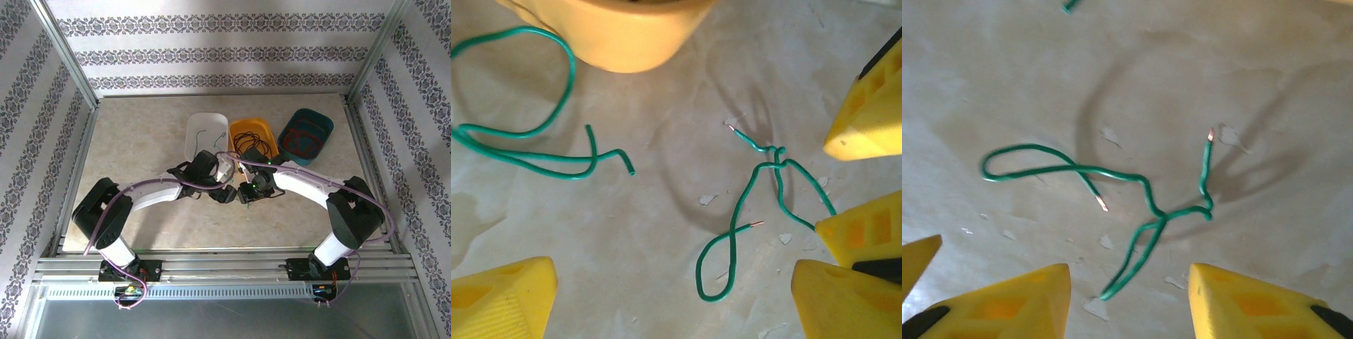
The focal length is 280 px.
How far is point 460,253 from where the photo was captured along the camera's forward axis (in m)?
0.127

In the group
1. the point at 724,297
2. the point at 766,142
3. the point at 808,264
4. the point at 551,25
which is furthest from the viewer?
the point at 766,142

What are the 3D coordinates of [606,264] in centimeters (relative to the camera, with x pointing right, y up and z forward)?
(-3.3, -4.7, 14.1)

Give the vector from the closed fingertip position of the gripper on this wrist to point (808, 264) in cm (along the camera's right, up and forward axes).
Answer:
(4.2, 0.5, -0.9)

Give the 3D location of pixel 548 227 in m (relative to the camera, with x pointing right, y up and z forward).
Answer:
(-0.062, -0.028, 0.138)

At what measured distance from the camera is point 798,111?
0.186 meters

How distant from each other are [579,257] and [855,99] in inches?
5.84

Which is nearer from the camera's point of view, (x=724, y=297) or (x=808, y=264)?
(x=808, y=264)

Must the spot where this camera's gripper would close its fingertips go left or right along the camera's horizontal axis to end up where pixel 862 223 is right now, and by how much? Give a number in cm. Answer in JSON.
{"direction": "right", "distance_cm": 6.3}

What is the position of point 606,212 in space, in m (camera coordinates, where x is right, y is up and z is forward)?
(-0.034, -0.021, 0.146)

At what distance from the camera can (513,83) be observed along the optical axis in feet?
0.481

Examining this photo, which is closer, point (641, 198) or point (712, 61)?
point (641, 198)

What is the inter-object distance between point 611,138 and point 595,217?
4.4cm

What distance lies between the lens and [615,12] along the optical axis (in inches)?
3.74

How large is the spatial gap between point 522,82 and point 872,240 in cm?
17.0

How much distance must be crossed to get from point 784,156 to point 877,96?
7.5 centimetres

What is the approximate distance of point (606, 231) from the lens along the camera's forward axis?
14.4 cm

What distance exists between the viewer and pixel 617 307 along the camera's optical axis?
138mm

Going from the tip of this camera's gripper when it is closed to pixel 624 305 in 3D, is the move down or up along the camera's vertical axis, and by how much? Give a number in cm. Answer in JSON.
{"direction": "down", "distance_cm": 3.3}

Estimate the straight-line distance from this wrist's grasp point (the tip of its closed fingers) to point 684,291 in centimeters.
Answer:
6.2

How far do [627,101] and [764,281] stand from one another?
13.0cm

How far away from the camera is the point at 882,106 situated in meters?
0.106

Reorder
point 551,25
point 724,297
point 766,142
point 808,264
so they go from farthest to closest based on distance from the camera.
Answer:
point 766,142 > point 724,297 > point 551,25 > point 808,264

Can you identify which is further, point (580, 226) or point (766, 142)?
point (766, 142)

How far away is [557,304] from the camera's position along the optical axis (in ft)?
0.435

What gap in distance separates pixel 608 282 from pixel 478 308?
8.3 centimetres

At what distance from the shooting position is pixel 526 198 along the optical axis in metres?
0.138
